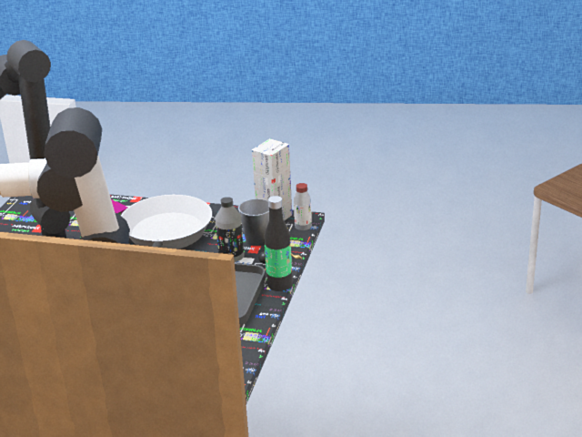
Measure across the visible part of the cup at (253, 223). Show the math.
Actual size ≈ 12.0 cm
Edge pixels: (253, 198), (253, 245)
Apparent size = 245 − 198 = 47 px
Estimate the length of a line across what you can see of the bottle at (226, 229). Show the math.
Actual size ≈ 6.0 cm
Edge pixels: (217, 230), (241, 228)
Apparent size = √((241 − 217)² + (230 − 228)²) = 24 px
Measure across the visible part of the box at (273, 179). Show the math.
Actual size ≈ 9.6 cm
Edge pixels: (254, 180), (290, 179)
Apparent size = √((290 − 254)² + (180 − 179)²) = 36 px
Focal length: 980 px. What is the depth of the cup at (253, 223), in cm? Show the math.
Distance from the camera = focal length × actual size / apparent size = 980 × 12.0 / 47 = 250.2 cm
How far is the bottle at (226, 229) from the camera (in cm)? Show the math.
Distance from the camera = focal length × actual size / apparent size = 980 × 6.0 / 24 = 245.0 cm
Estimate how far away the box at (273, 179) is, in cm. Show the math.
Distance from the camera = focal length × actual size / apparent size = 980 × 9.6 / 36 = 261.3 cm
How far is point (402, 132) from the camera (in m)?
5.20
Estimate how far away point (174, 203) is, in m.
2.65
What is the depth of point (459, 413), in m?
3.28
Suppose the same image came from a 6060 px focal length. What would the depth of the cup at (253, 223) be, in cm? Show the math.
Distance from the camera = focal length × actual size / apparent size = 6060 × 12.0 / 47 = 1547.2 cm
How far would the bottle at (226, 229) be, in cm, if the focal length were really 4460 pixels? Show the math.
Distance from the camera = focal length × actual size / apparent size = 4460 × 6.0 / 24 = 1115.0 cm
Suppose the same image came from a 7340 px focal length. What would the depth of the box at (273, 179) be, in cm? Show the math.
Distance from the camera = focal length × actual size / apparent size = 7340 × 9.6 / 36 = 1957.3 cm
